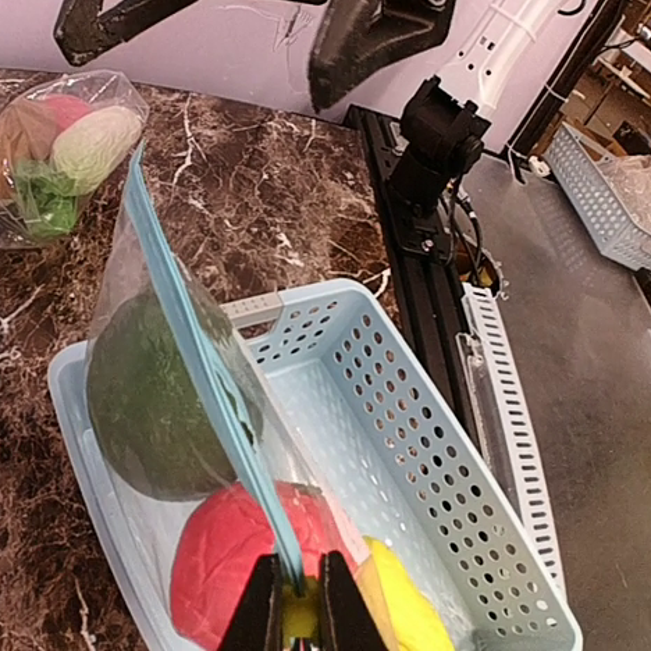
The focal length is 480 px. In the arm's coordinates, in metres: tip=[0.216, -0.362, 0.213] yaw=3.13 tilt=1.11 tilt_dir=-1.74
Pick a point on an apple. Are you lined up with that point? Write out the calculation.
Apple: pixel (226, 568)
Going straight down, the gripper lands at: (301, 571)
Offset right in the picture: about -0.011 m
Offset up in the picture: about 0.006 m
Picture right, in the arm's axes = (cos(yaw), sin(yaw)) = (cos(3.13), sin(3.13)) = (-1.000, 0.012)
Picture up, in the arm's axes = (-sin(yaw), cos(yaw)) = (-0.012, -1.000)
Move = offset right * picture right + offset up * picture up = -0.011 * (-1.000, 0.012) + 0.006 * (-0.012, -1.000) = (0.011, -0.006) m
New position = tip + move = (0.216, -0.362) + (0.011, -0.006) = (0.227, -0.368) m
Length of the move = sqrt(0.011^2 + (-0.006)^2) = 0.013 m
Lined up (within 0.02 m)? 0.013 < 0.02, so yes
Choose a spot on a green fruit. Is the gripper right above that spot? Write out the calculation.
Green fruit: pixel (156, 394)
Going straight down, the gripper lands at: (301, 571)
Offset right in the picture: about -0.037 m
Offset up in the picture: about 0.054 m
Picture right, in the arm's axes = (cos(yaw), sin(yaw)) = (cos(3.13), sin(3.13)) = (-1.000, 0.012)
Picture up, in the arm's axes = (-sin(yaw), cos(yaw)) = (-0.012, -1.000)
Move = offset right * picture right + offset up * picture up = -0.037 * (-1.000, 0.012) + 0.054 * (-0.012, -1.000) = (0.036, -0.054) m
New position = tip + move = (0.216, -0.362) + (0.036, -0.054) = (0.252, -0.416) m
Length of the move = sqrt(0.036^2 + (-0.054)^2) = 0.065 m
Lined up (within 0.02 m)? 0.065 >= 0.02, so no
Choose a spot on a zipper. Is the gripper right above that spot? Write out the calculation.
Zipper: pixel (198, 373)
Going straight down, the gripper lands at: (301, 571)
Offset right in the picture: about -0.026 m
Offset up in the picture: about 0.041 m
Picture right, in the arm's axes = (cos(yaw), sin(yaw)) = (cos(3.13), sin(3.13)) = (-1.000, 0.012)
Picture up, in the arm's axes = (-sin(yaw), cos(yaw)) = (-0.012, -1.000)
Move = offset right * picture right + offset up * picture up = -0.026 * (-1.000, 0.012) + 0.041 * (-0.012, -1.000) = (0.026, -0.041) m
New position = tip + move = (0.216, -0.362) + (0.026, -0.041) = (0.242, -0.403) m
Length of the move = sqrt(0.026^2 + (-0.041)^2) = 0.049 m
Lined up (within 0.02 m)? 0.049 >= 0.02, so no
